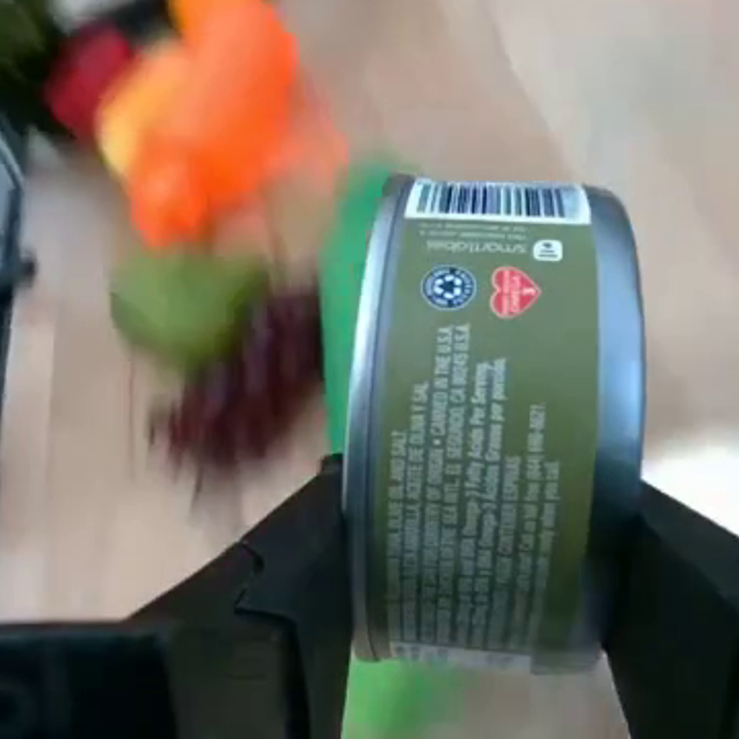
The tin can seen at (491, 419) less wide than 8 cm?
Yes
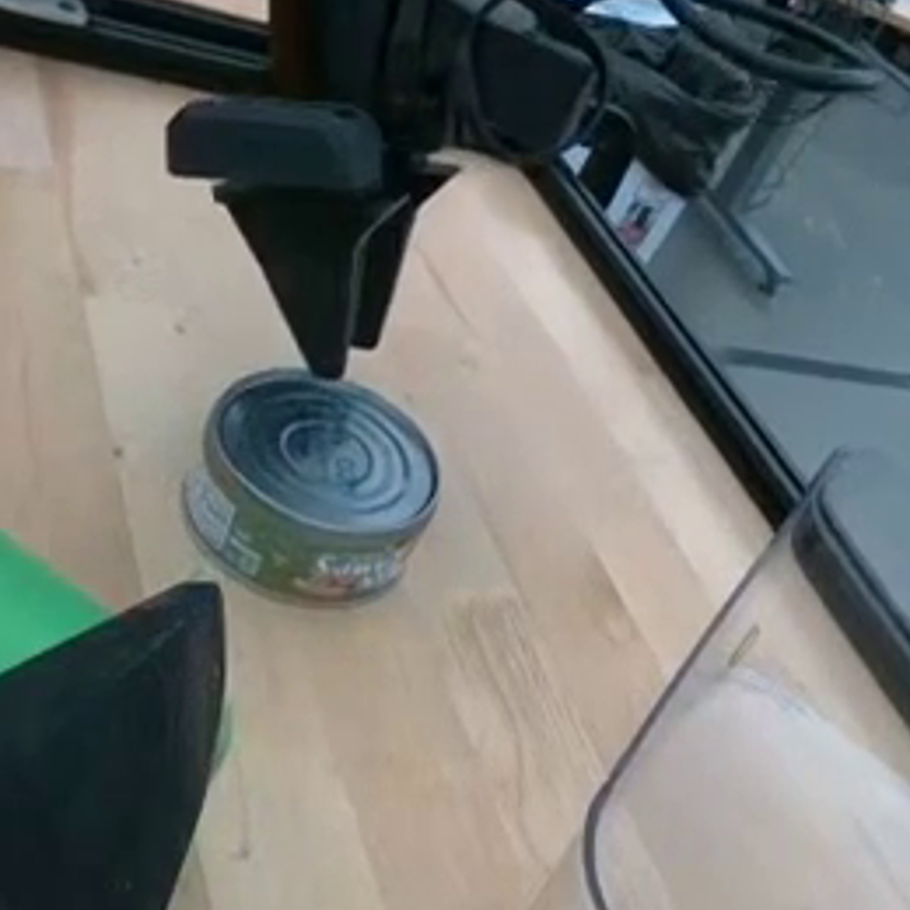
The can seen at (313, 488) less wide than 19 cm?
Yes
